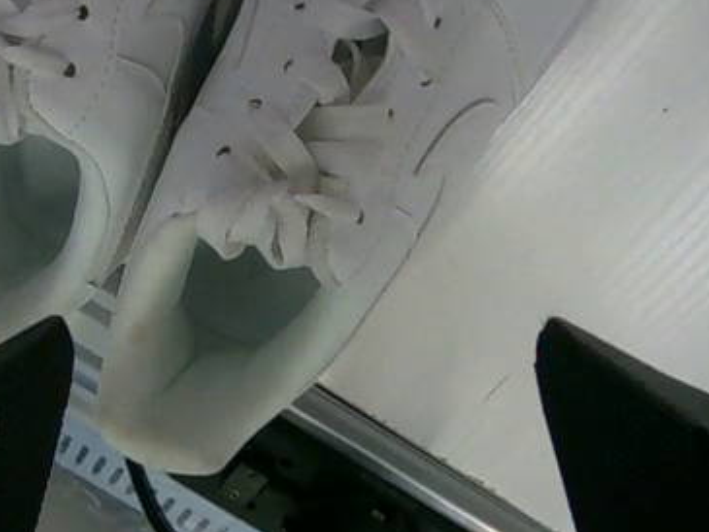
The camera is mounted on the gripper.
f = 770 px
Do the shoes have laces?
Yes, they have laces.
Quick one: the point at (x=183, y=505) nearer the lens than the point at (x=647, y=465)? True or false?
false
what depth is the white sneakers at (x=276, y=59) at
Tell me briefly.
Maybe 7.2 inches.
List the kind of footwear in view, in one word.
Sneakers
From this vantage point, how far off is the point at (x=164, y=103)? Tell me briefly.
It's about 8.5 inches away.
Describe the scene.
Two white lace-up sneakers sit side by side, with the left one partly cut off by the edge of the photo. A pale, smooth surface is on the right, and a metal edge, a perforated strip and a dark cable are near the bottom. Two black gripper fingers reach in from the lower corners.
